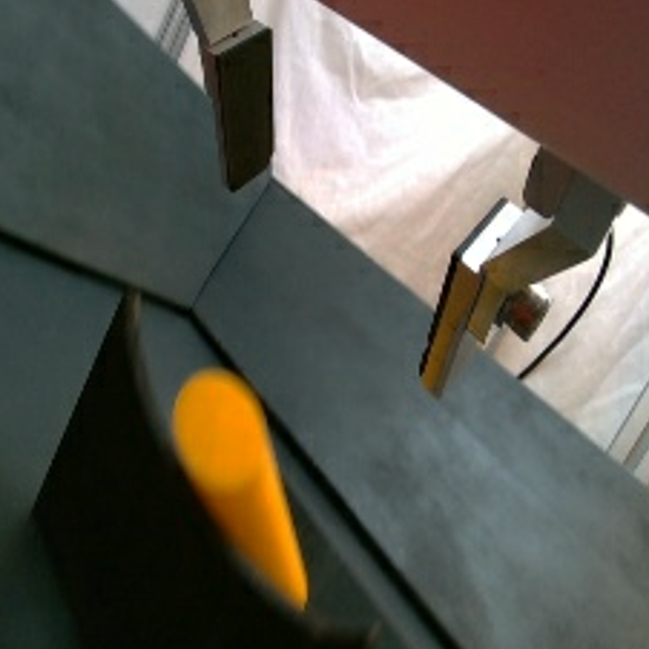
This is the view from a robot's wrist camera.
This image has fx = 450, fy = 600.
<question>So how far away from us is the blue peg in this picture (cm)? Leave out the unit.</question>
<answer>blue peg not found</answer>
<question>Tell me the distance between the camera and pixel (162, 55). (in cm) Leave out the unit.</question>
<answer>46.6</answer>
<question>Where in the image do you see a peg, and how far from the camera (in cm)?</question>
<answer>(245, 489), 12.1 cm</answer>
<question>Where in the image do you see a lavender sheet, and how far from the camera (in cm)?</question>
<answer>not in the image</answer>
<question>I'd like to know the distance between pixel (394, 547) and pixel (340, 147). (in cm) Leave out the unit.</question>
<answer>47.7</answer>
